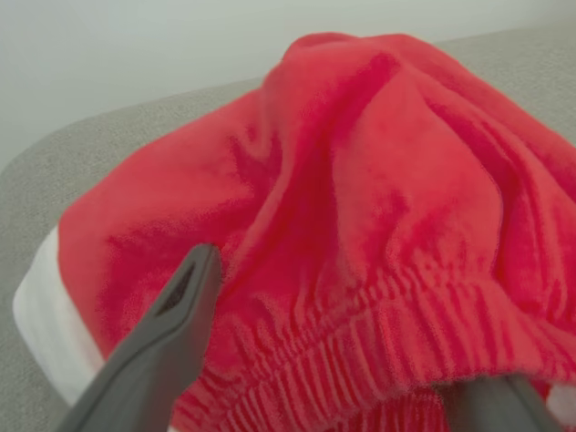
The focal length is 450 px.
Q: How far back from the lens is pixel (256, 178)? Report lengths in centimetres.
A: 12.3 centimetres
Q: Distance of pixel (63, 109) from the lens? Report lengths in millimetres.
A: 553 millimetres
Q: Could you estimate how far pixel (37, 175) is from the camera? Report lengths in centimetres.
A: 29.8 centimetres
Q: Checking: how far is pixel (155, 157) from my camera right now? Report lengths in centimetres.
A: 13.8 centimetres
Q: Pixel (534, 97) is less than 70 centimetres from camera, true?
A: Yes
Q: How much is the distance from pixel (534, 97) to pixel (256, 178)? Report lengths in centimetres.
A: 27.0 centimetres
